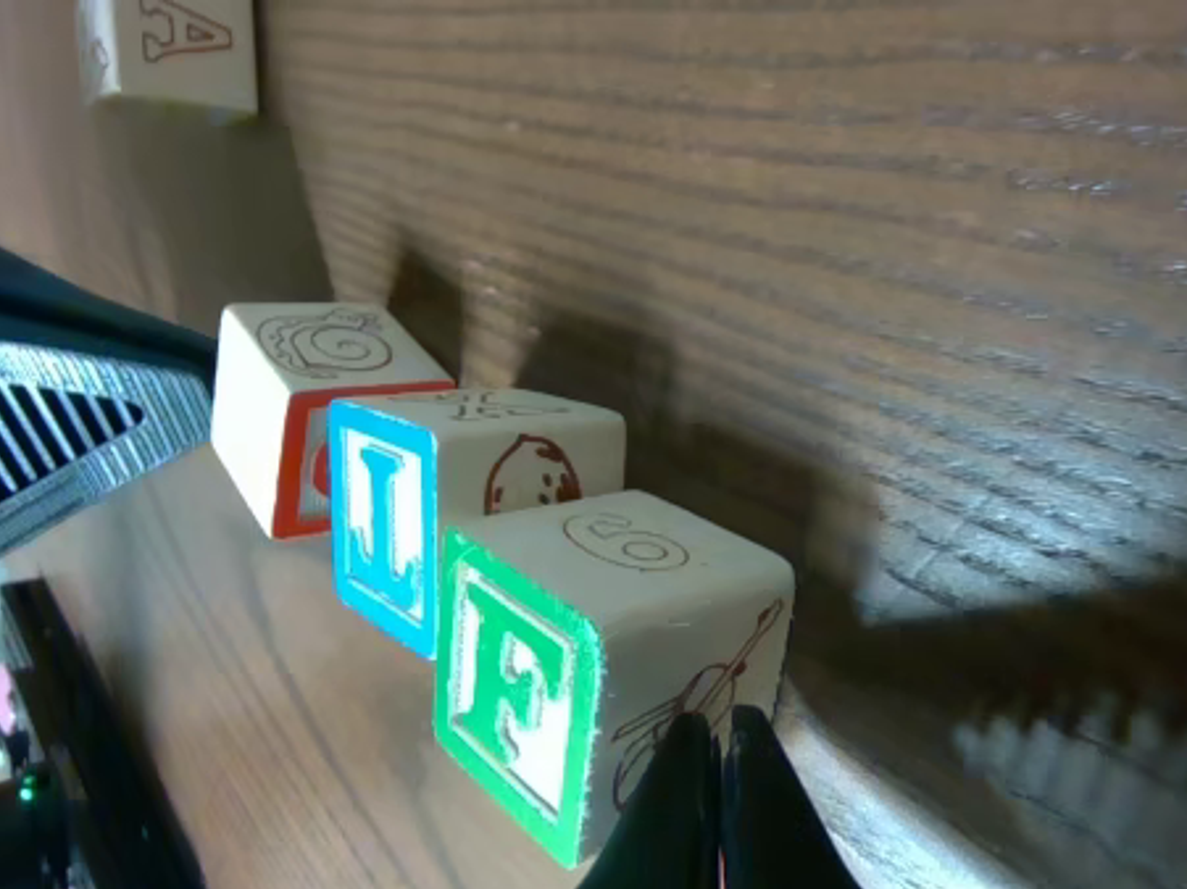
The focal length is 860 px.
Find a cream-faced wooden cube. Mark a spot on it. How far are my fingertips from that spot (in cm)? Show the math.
Where the fingertips would meet: pixel (700, 783), depth ≈ 9.5 cm
Cream-faced wooden cube: pixel (614, 603), depth ≈ 8.5 cm
Forward = object depth - fingertip depth = 8.5 - 9.5 = -1.0 cm
Right of the fingertips ≈ -0.8 cm
Down from the fingertips ≈ -2.2 cm
Distance = √(forward² + right² + down²) = √((-1.0)² + (-0.8)² + (-2.2)²) = 2.5 cm
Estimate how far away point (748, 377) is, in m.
0.104
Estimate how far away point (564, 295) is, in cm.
12.7
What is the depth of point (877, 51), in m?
0.087
